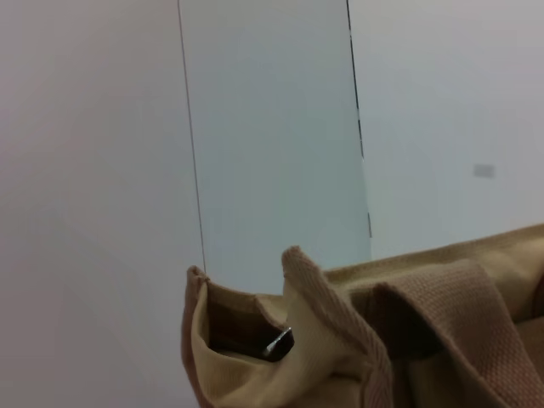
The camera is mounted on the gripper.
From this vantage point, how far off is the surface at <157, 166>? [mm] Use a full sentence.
The distance between the camera and the surface at <157, 166> comes out to 628 mm.
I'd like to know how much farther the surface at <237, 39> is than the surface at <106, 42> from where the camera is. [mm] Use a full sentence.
Along the optical axis, the surface at <237, 39> lies beyond the surface at <106, 42> by 167 mm.
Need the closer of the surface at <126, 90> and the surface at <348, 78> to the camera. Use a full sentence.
Between the surface at <126, 90> and the surface at <348, 78>, the one that comes first in depth is the surface at <126, 90>.
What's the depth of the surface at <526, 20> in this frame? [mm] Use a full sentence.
From where the picture was taken, the surface at <526, 20> is about 806 mm away.
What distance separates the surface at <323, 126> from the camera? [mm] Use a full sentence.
From where the picture was taken, the surface at <323, 126> is about 905 mm away.
